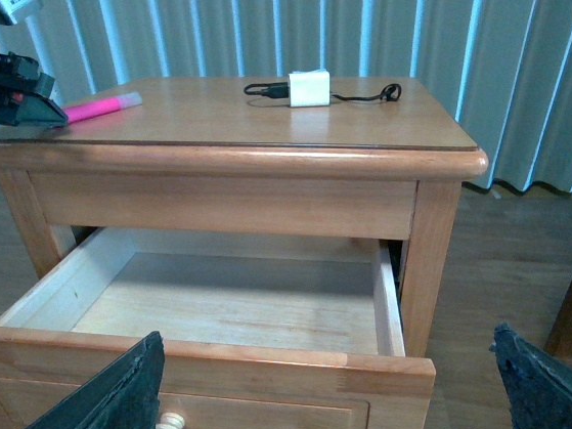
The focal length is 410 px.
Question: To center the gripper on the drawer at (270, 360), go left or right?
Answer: left

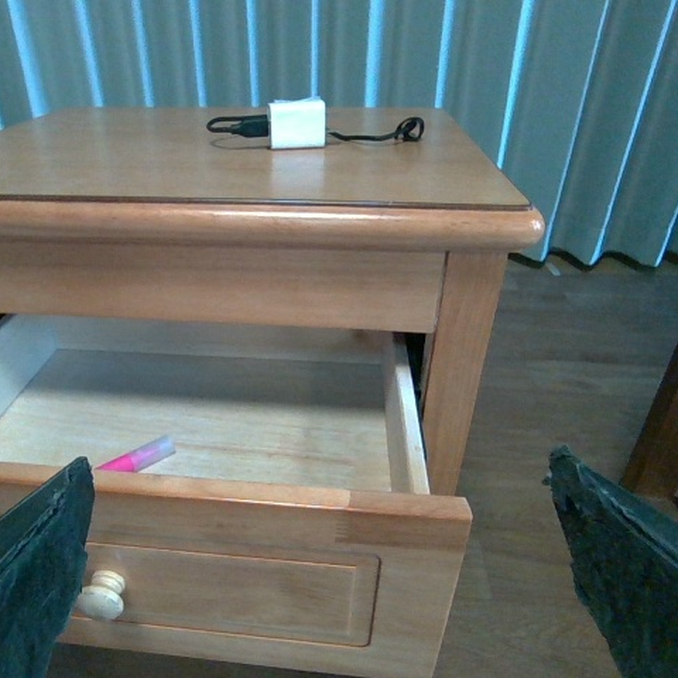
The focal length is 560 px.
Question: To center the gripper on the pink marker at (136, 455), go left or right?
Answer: left

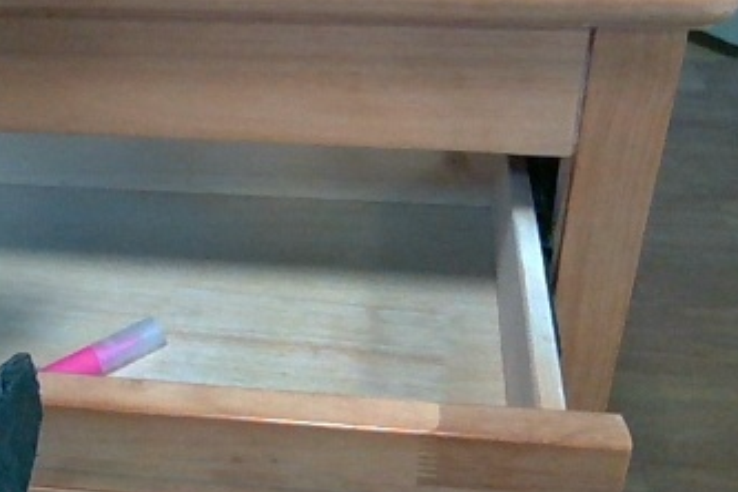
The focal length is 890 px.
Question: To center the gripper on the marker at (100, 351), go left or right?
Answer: left

